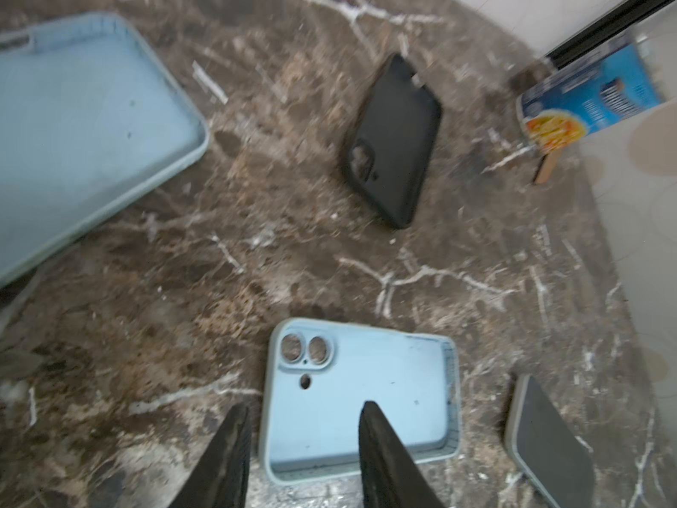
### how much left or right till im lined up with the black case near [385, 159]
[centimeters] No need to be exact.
7 centimetres to the right

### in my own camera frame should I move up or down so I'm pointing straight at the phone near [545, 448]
down

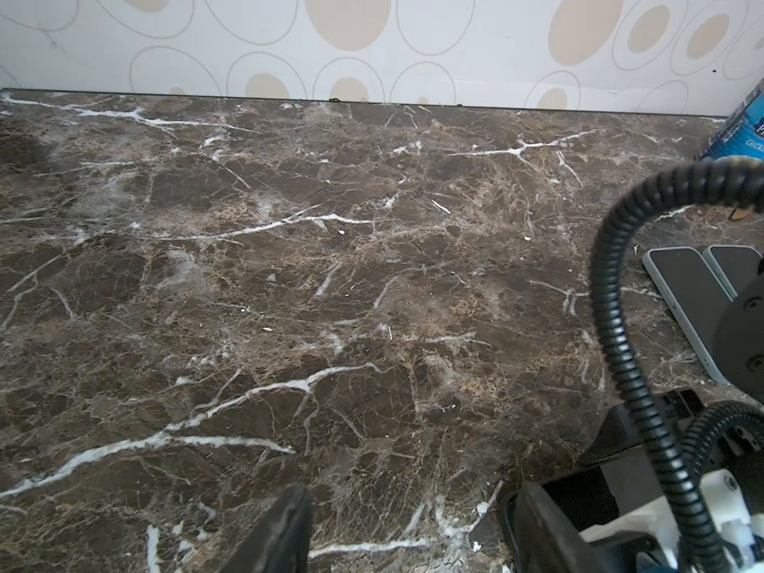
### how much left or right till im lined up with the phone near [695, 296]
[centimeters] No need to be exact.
31 centimetres to the right

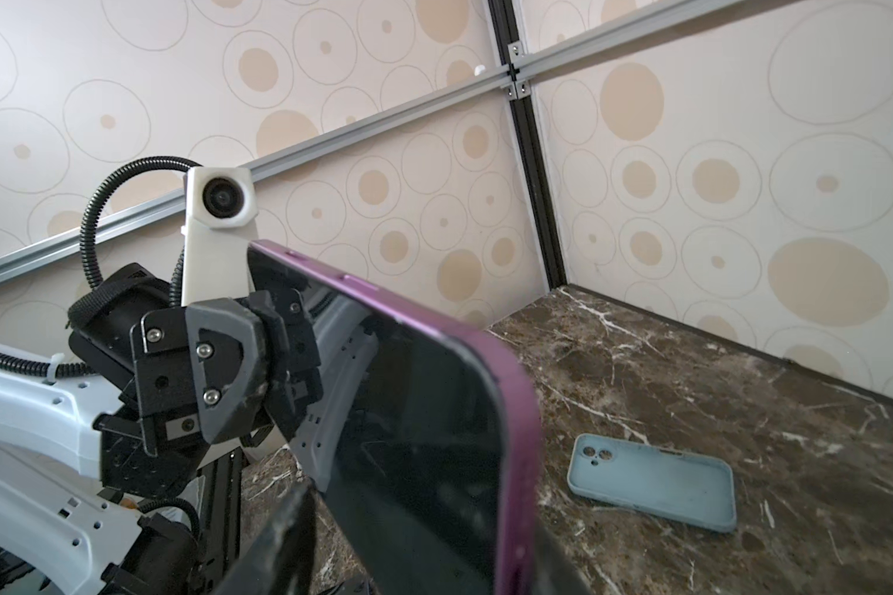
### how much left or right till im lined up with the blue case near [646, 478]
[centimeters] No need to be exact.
27 centimetres to the right

